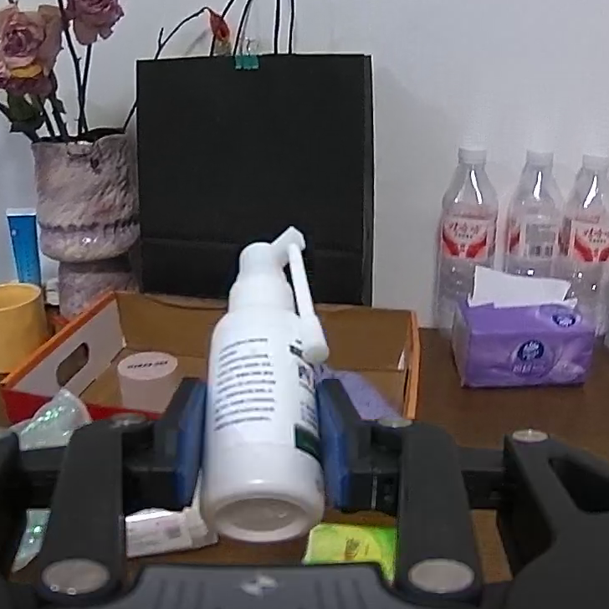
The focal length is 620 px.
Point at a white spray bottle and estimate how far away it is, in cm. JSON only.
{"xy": [262, 490], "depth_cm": 11.0}
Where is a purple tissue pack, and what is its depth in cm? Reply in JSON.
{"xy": [504, 346], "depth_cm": 57.0}
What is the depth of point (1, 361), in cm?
64.3
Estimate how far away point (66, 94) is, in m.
0.791
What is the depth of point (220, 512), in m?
0.114
